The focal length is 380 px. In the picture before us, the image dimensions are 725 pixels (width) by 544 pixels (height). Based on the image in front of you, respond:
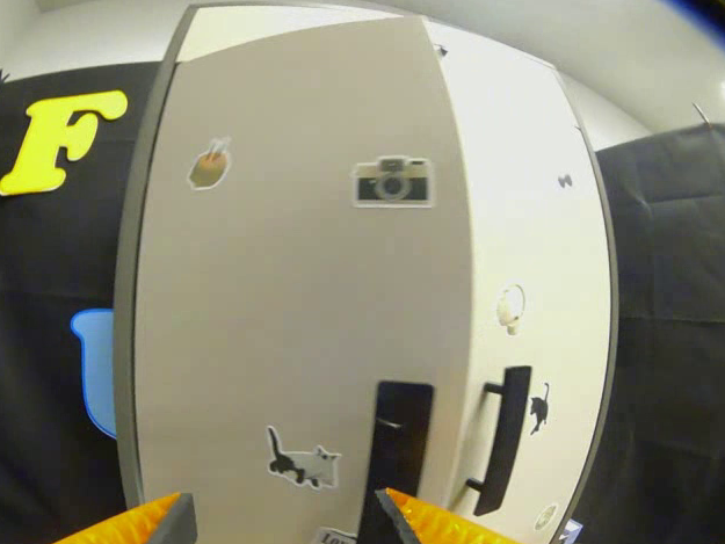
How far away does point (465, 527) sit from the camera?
9.7cm

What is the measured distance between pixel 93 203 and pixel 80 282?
0.619ft

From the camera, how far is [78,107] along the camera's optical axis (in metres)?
0.60

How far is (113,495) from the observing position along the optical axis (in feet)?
1.60

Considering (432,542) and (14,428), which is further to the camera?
(14,428)

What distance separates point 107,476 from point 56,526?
23.7cm

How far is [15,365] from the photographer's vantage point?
459 millimetres

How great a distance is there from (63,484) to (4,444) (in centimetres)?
16.5

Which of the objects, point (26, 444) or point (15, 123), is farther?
point (15, 123)

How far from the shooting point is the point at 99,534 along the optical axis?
6.7cm

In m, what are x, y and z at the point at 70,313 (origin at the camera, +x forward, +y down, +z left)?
(0.535, 0.073, 0.545)

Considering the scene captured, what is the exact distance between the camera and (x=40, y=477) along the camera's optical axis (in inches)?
16.57

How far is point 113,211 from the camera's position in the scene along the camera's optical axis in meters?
0.61

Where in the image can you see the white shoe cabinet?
(526, 252)

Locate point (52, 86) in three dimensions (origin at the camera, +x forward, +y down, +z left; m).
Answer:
(0.576, -0.595, 0.720)

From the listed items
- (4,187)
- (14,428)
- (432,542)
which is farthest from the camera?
(4,187)

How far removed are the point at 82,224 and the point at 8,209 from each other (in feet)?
0.67

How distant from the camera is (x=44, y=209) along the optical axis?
544 mm
